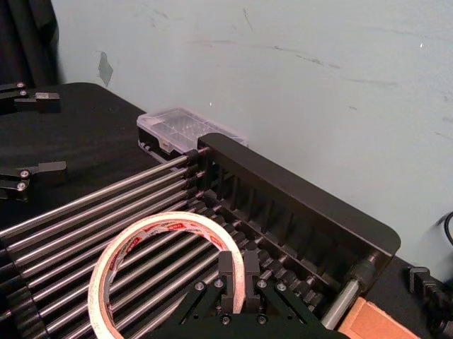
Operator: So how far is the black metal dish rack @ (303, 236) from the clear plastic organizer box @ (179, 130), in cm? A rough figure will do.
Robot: 24 centimeters
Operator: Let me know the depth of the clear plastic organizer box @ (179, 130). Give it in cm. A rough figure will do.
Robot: 41 centimeters
